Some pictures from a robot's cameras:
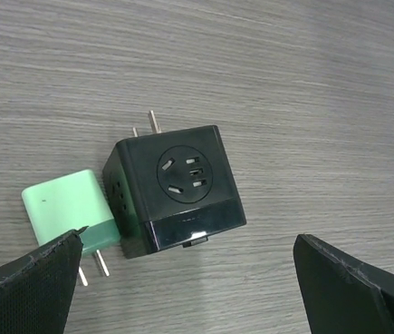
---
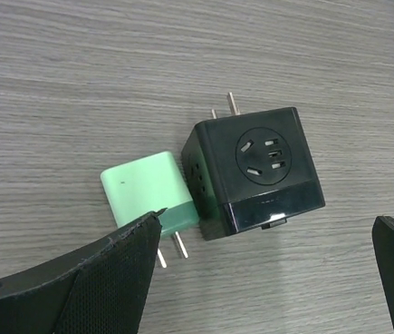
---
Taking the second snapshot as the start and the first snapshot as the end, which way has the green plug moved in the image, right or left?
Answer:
left
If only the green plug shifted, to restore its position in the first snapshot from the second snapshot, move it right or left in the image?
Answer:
left
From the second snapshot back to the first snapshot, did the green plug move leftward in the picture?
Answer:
yes
